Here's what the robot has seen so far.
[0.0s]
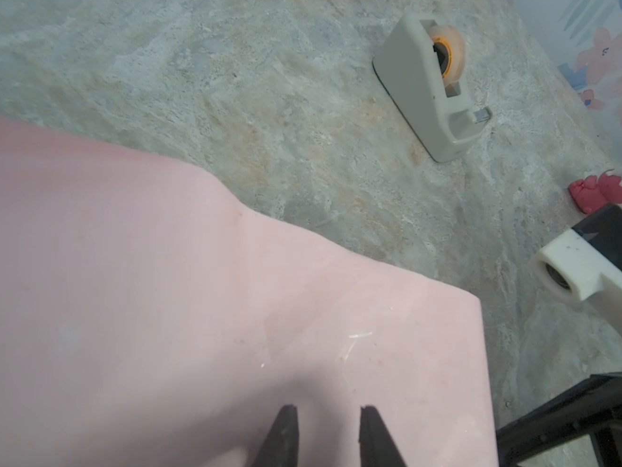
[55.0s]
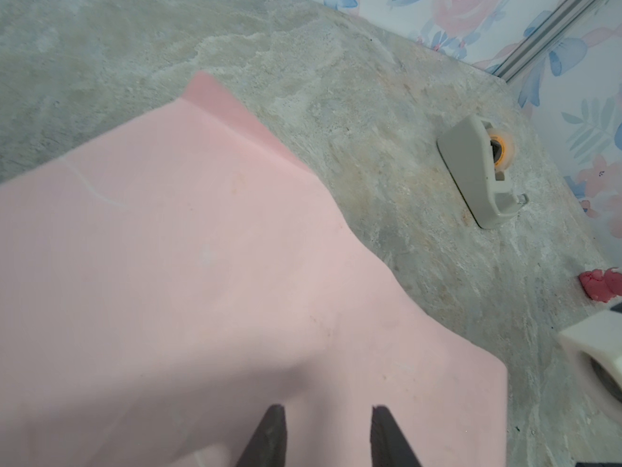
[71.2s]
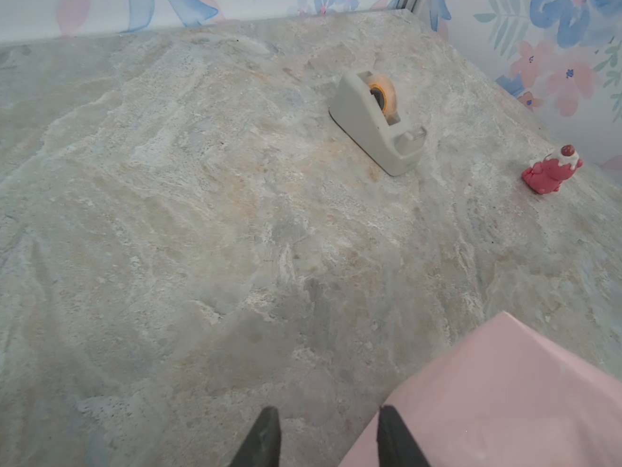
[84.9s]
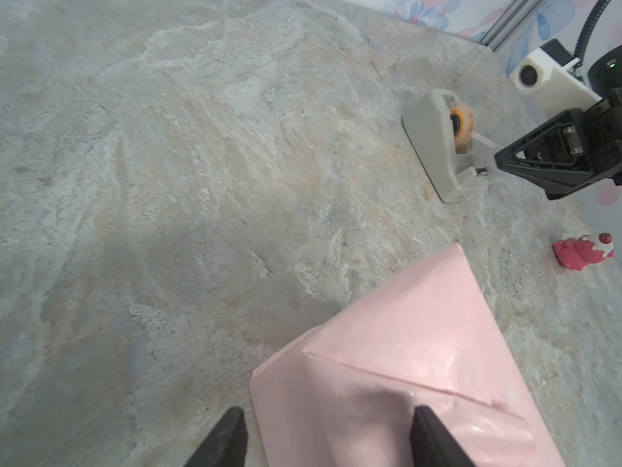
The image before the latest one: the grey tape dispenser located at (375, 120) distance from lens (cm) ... 34.6
